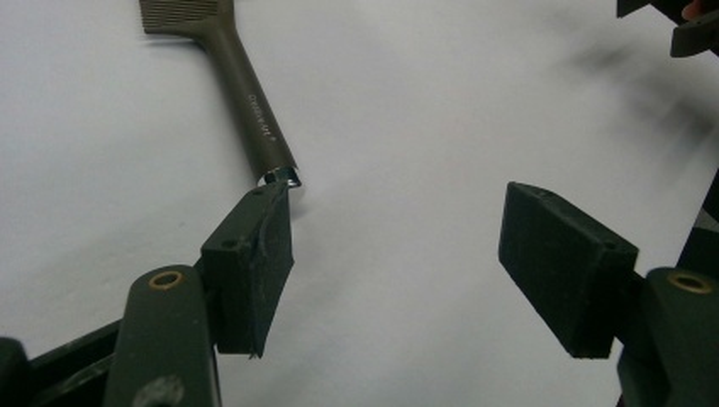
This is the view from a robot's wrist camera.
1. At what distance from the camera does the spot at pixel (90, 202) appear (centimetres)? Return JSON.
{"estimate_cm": 14.5}
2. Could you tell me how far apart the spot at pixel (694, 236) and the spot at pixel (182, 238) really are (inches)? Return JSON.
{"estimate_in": 13.1}
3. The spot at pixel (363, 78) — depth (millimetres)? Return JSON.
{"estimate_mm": 229}
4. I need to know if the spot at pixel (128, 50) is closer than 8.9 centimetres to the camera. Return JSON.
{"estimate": false}
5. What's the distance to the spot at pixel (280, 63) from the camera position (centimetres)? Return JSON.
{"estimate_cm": 21.3}
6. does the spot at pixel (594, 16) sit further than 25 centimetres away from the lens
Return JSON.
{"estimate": true}
